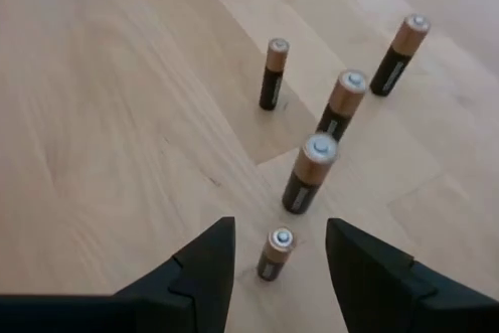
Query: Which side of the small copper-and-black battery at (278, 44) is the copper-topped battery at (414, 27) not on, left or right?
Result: left
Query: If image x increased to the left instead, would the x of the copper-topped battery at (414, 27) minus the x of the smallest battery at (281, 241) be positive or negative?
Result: negative
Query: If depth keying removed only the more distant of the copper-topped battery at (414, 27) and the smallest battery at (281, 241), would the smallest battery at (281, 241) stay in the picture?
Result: yes
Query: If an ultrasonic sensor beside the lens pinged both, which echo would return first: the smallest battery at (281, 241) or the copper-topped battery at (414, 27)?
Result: the smallest battery
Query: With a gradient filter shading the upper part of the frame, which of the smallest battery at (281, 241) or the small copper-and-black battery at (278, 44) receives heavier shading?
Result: the small copper-and-black battery
